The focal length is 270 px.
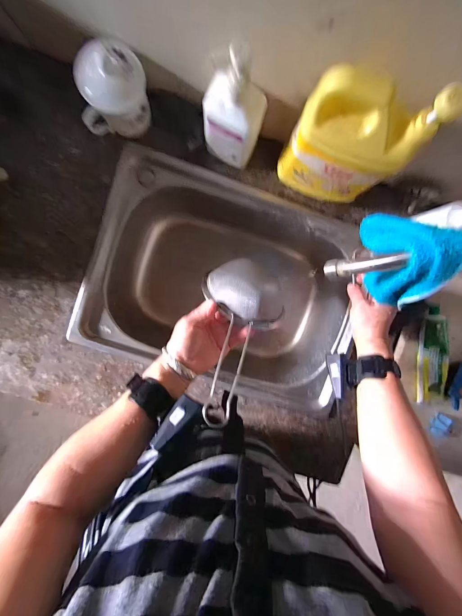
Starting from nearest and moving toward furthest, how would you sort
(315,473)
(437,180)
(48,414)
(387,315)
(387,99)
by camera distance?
(387,99) → (387,315) → (437,180) → (315,473) → (48,414)

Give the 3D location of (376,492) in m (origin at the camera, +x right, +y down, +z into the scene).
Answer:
(0.166, 0.210, 0.306)

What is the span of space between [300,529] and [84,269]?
49.3 centimetres

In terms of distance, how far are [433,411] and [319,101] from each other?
1.950ft

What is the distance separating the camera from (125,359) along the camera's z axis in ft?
1.719

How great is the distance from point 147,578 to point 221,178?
0.527 m

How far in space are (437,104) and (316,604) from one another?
1.434 feet

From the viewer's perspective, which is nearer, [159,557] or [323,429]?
[159,557]

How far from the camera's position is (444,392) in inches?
21.19

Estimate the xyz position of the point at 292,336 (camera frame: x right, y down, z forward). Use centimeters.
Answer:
(16.4, 7.4, 70.9)

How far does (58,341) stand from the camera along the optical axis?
0.506 m

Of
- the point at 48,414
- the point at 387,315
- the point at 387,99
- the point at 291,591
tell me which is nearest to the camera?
the point at 291,591

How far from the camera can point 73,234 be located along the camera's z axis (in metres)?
0.484

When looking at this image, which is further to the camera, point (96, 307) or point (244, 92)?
point (96, 307)

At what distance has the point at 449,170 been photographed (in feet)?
1.553

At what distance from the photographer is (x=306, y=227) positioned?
532 millimetres

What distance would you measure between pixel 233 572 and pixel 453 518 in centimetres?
23.4

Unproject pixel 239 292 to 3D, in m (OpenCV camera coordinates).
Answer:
(0.013, -0.022, 0.397)

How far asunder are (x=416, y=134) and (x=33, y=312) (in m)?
0.645

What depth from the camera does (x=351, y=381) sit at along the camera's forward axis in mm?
401

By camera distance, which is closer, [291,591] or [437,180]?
[291,591]

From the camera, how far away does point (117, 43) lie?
1.239 ft

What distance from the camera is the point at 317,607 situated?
0.167m
